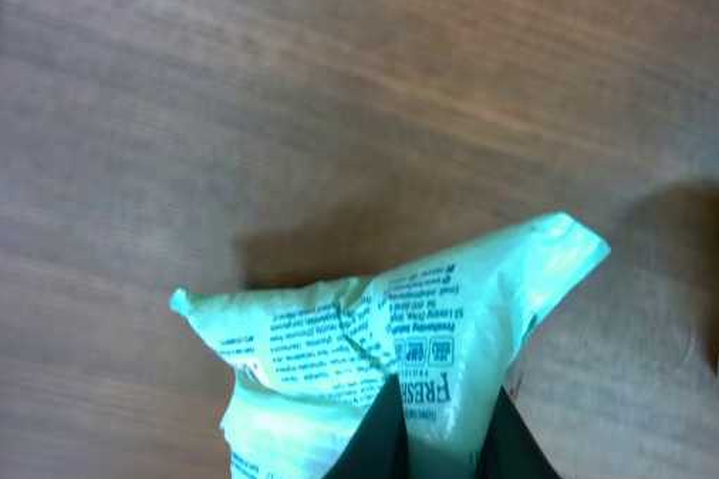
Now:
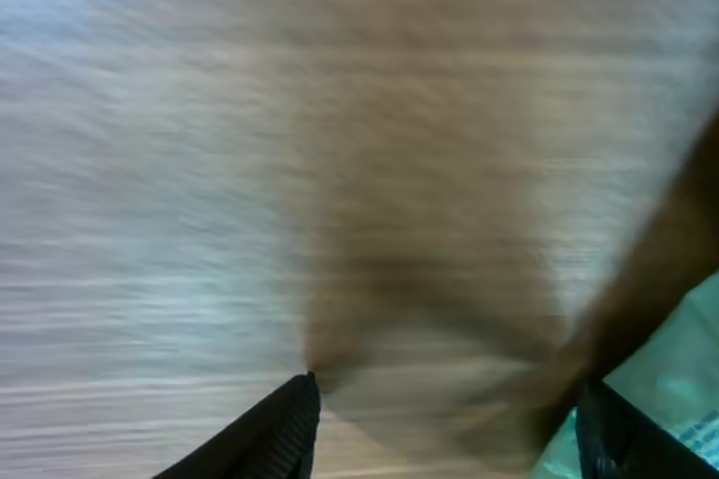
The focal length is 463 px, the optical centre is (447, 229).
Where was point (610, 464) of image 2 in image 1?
on the gripper
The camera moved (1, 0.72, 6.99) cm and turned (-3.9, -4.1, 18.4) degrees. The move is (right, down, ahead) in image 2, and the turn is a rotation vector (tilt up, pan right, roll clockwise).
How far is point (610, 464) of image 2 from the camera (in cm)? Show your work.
Same point in image 1: it moves with the camera, so can't triangulate
Depth ≈ 7.6 cm
